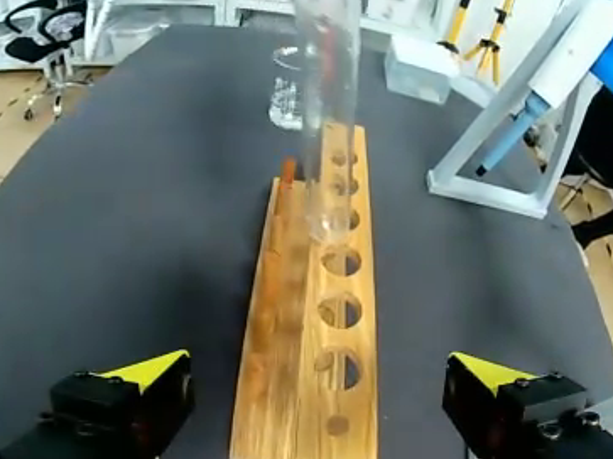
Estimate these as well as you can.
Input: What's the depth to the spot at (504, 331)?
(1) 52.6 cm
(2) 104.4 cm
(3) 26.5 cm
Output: (3)
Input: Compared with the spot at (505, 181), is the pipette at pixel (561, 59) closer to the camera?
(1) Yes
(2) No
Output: (1)
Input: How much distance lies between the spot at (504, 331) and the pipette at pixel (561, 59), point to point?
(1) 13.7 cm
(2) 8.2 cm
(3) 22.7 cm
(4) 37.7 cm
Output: (3)
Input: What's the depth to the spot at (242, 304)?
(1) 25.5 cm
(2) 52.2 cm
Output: (1)
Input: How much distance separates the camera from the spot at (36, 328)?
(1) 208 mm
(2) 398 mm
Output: (1)
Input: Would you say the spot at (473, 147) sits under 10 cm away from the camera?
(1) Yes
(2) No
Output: (2)
